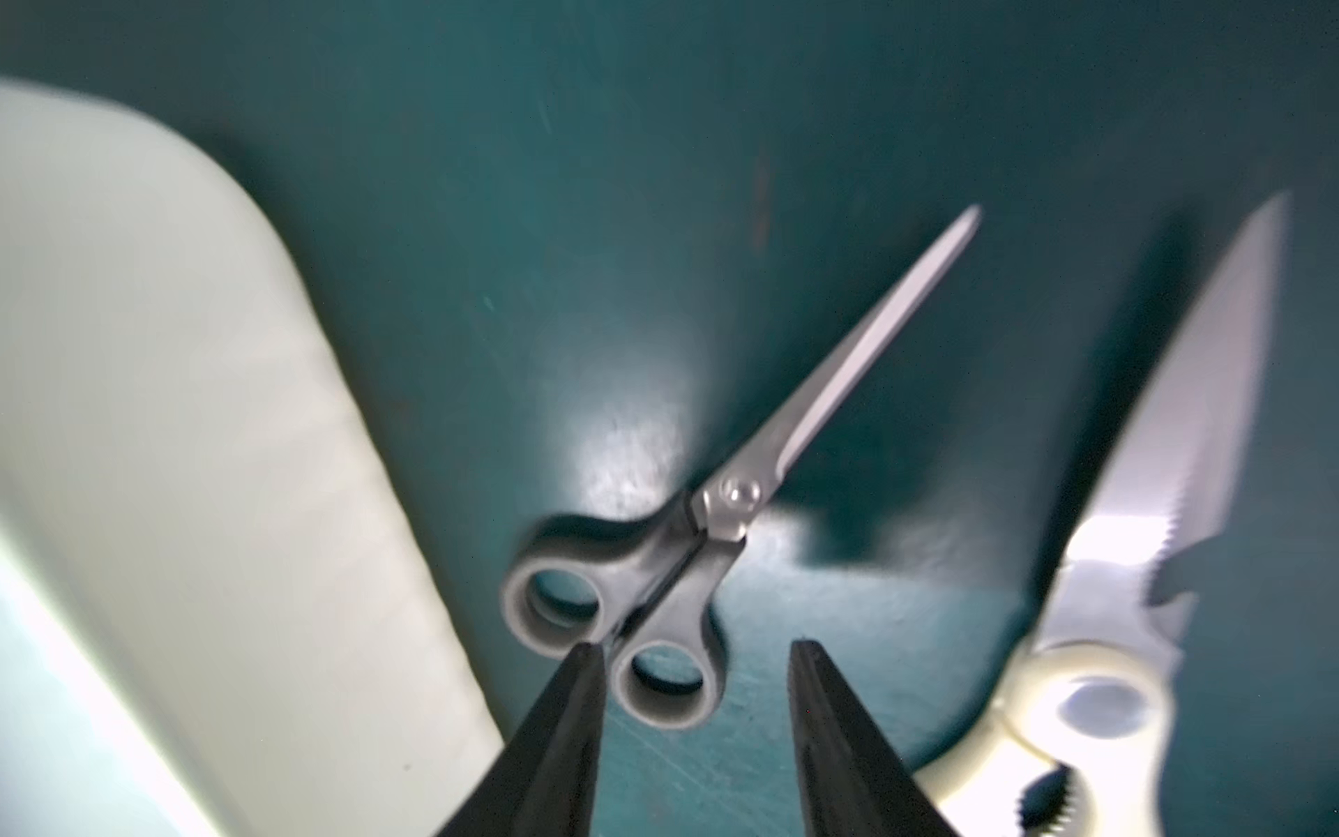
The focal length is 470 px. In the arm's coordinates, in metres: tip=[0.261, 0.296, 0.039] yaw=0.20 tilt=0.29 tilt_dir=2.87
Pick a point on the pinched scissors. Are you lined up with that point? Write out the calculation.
Pinched scissors: at (653, 573)
Where the gripper would land: (717, 598)
Error right in the image ≈ -0.016 m
Error up in the image ≈ 0.004 m
Image right, in the arm's axes = (cos(yaw), sin(yaw)) = (cos(0.20), sin(0.20)) = (0.980, 0.199)
Image up, in the arm's axes = (-sin(yaw), cos(yaw)) = (-0.199, 0.980)
Move = error right × image right + error up × image up = -0.016 × (0.980, 0.199) + 0.004 × (-0.199, 0.980) = (-0.016, 0.001) m
Goal = tip + move = (0.261, 0.296) + (-0.016, 0.001) = (0.245, 0.297) m
Distance to move = √((-0.016)² + 0.001²) = 0.016 m
Lined up (within 0.02 m)? 0.016 < 0.02, so yes
